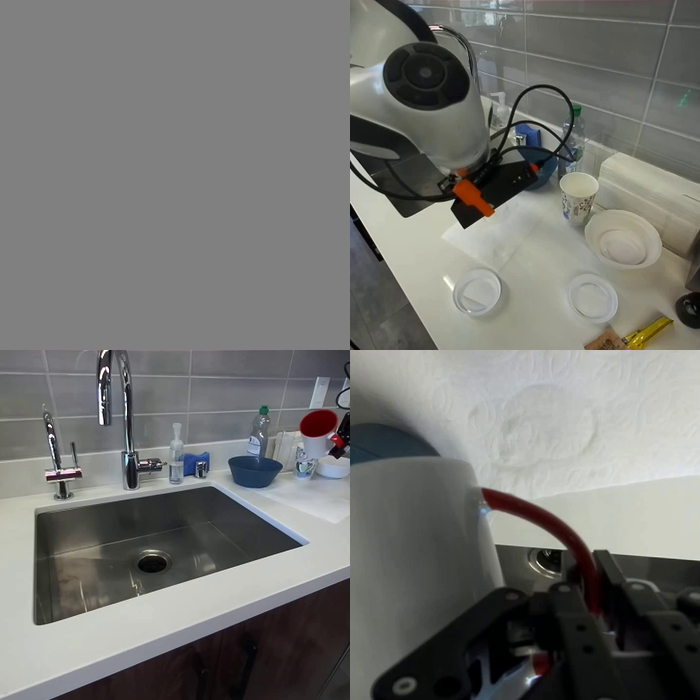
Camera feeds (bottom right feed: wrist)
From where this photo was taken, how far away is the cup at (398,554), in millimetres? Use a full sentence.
The camera is separated from the cup at (398,554) by 128 millimetres.
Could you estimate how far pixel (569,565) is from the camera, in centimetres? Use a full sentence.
Seen from the camera, pixel (569,565) lies at a depth of 14.9 centimetres.
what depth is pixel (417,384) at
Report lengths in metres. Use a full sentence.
The camera sees pixel (417,384) at a depth of 0.283 metres.
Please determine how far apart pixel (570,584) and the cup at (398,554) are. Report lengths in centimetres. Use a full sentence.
Pixel (570,584) and the cup at (398,554) sit about 6.3 centimetres from each other.
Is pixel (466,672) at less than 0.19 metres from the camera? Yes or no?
Yes
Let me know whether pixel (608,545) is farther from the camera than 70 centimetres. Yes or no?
No
